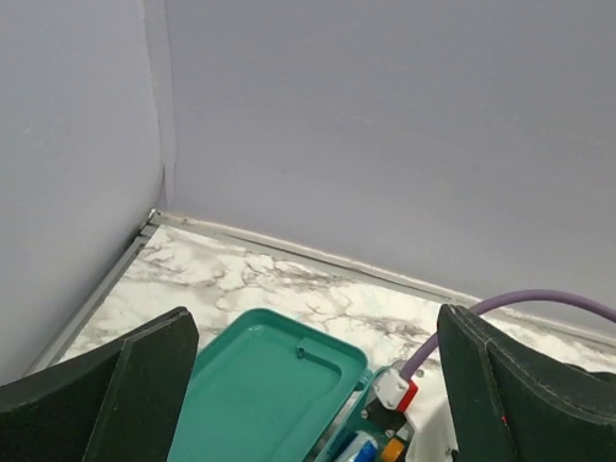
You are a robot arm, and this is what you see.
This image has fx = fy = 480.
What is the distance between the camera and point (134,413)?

0.103 m.

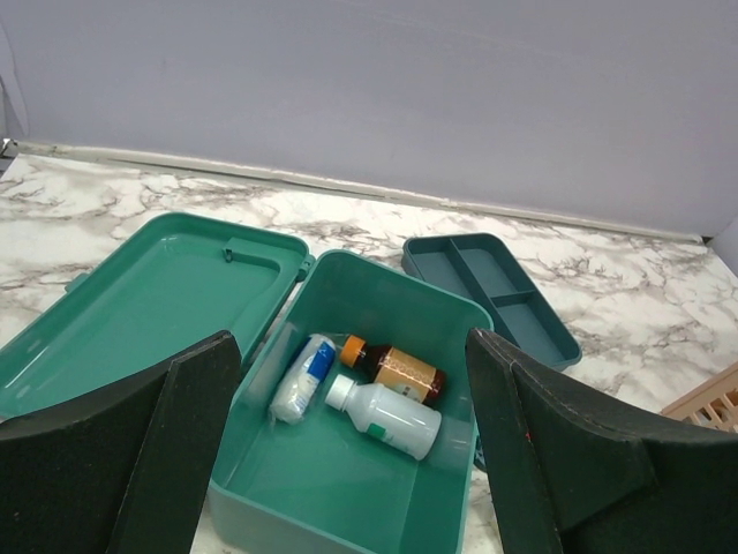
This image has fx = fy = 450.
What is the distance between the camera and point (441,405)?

0.416 m.

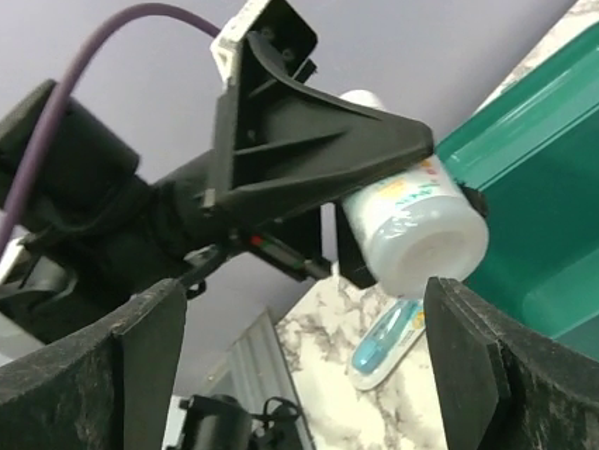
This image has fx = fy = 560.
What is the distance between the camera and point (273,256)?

0.251 m.

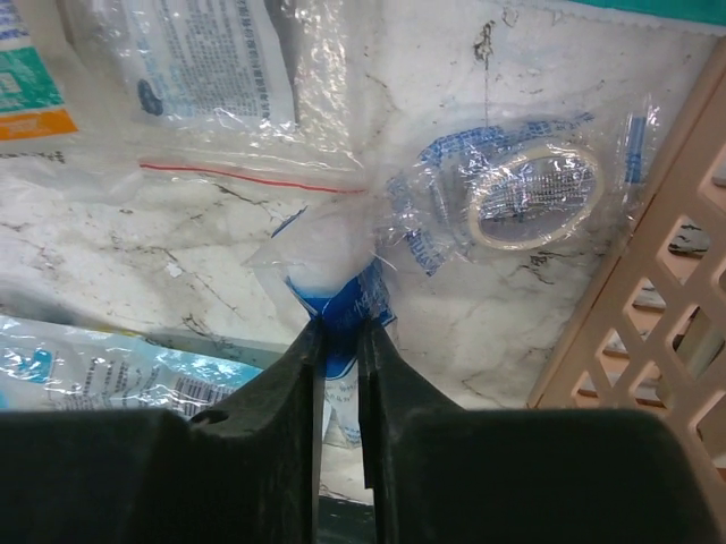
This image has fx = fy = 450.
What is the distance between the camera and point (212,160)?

0.140 m.

